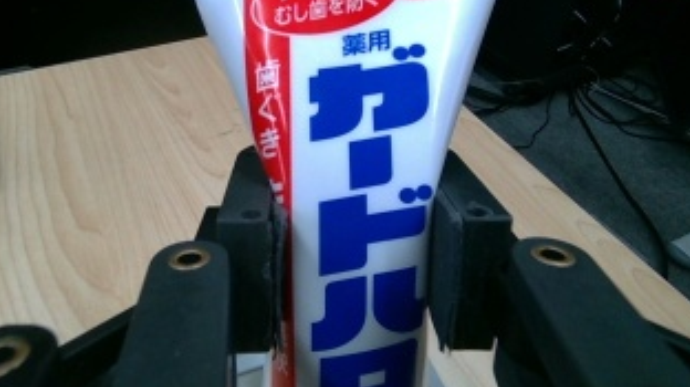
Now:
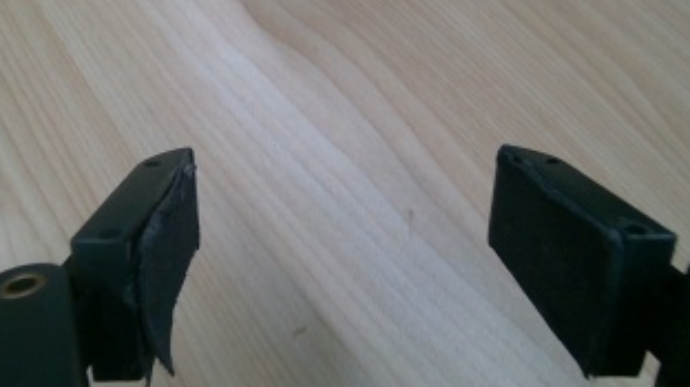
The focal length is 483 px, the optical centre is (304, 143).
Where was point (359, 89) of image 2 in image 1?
out of view
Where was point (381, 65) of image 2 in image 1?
out of view
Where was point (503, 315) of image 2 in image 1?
out of view
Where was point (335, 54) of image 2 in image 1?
out of view
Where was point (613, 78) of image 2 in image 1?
out of view
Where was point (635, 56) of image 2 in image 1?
out of view
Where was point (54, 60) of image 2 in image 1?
out of view
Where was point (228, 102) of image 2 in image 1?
out of view
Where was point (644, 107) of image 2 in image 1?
out of view
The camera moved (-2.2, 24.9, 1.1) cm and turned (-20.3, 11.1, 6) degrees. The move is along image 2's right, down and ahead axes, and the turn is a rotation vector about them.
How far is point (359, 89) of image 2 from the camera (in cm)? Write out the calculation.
Same point in image 1: out of view, so can't triangulate
Estimated depth ≈ 19.0 cm
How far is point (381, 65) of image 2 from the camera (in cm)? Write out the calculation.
Same point in image 1: out of view, so can't triangulate
Estimated depth ≈ 19.8 cm
